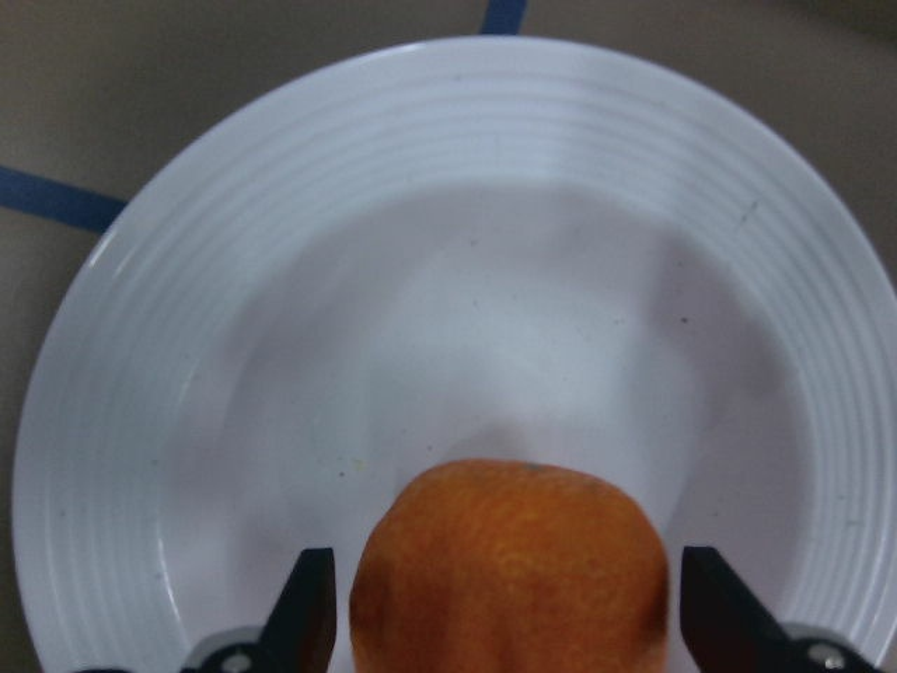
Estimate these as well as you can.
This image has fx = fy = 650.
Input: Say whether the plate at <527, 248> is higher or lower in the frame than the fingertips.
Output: higher
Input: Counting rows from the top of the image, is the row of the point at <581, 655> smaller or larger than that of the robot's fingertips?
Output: larger
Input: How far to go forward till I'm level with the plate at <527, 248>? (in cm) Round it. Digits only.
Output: 1
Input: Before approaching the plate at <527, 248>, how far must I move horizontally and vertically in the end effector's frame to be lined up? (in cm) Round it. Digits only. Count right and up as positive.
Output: [1, 8]
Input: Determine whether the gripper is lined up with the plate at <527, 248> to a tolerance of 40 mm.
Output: nope
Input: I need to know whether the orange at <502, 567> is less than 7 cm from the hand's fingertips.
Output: yep
